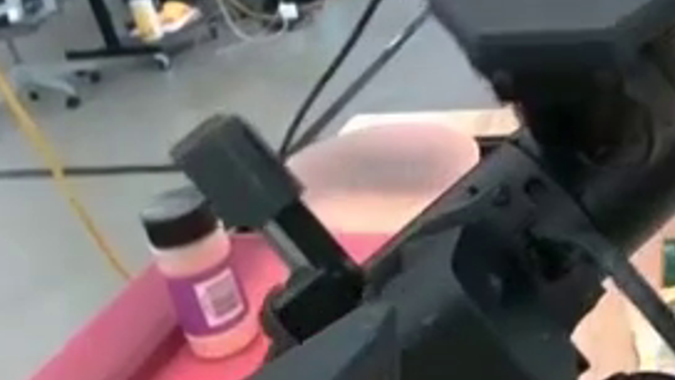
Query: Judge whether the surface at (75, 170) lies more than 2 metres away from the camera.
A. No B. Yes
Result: B
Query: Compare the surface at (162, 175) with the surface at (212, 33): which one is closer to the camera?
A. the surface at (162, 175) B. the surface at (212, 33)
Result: A
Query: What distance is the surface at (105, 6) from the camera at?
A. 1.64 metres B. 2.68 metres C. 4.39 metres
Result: C
